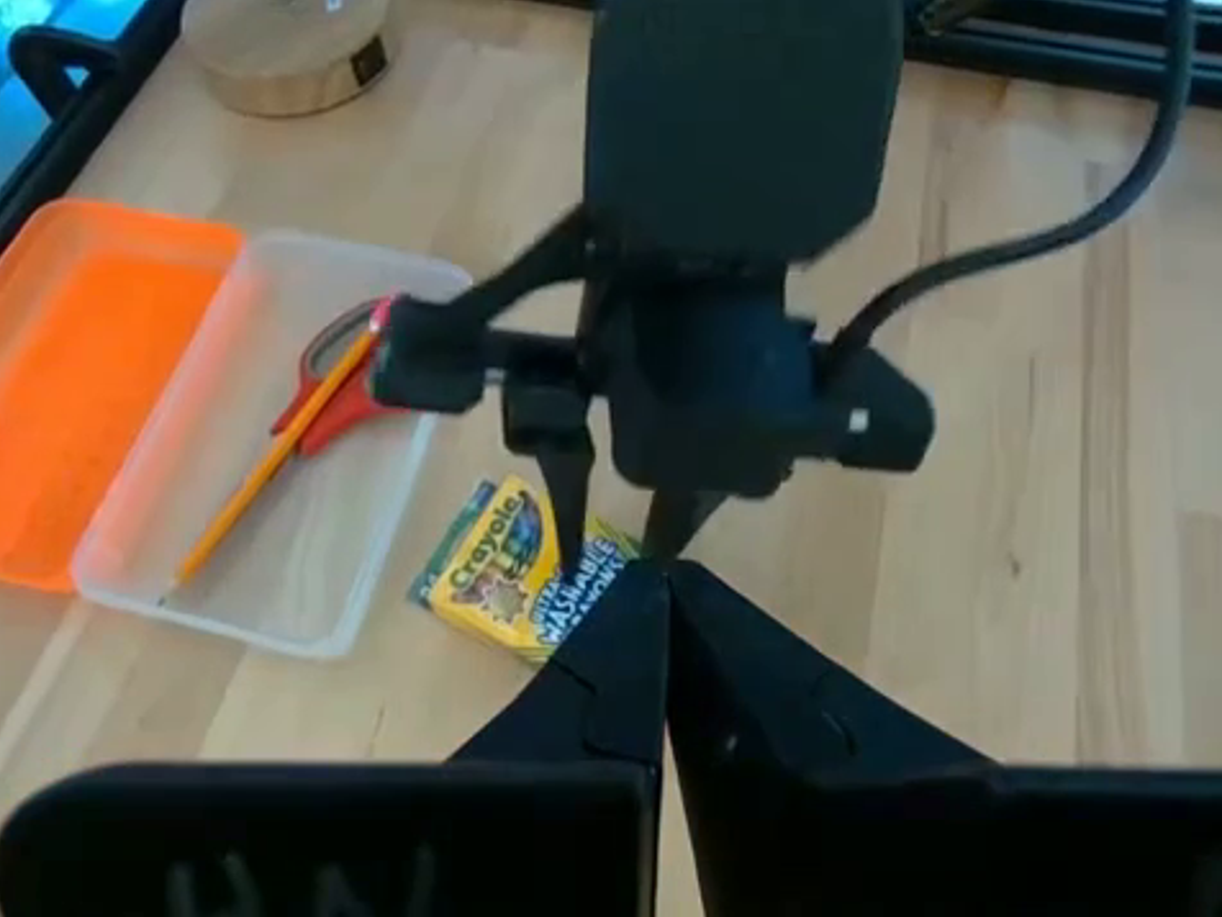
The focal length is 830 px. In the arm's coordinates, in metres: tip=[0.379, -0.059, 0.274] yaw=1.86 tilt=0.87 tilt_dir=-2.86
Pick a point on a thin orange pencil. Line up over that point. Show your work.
Thin orange pencil: at (260, 473)
Going straight down, the gripper lands at: (599, 843)
Gap right in the picture ≈ -0.170 m
Gap up in the picture ≈ 0.166 m
Picture right, in the arm's axes = (cos(yaw), sin(yaw)) = (cos(1.86), sin(1.86)) = (-0.285, 0.958)
Picture up, in the arm's axes = (-sin(yaw), cos(yaw)) = (-0.958, -0.285)
Move = gap right × picture right + gap up × picture up = -0.170 × (-0.285, 0.958) + 0.166 × (-0.958, -0.285) = (-0.111, -0.210) m
Goal = tip + move = (0.379, -0.059) + (-0.111, -0.210) = (0.268, -0.269) m
Length of the move = √((-0.111)² + (-0.210)²) = 0.238 m
Lined up already (within 0.02 m)? 0.238 ≥ 0.02, so no
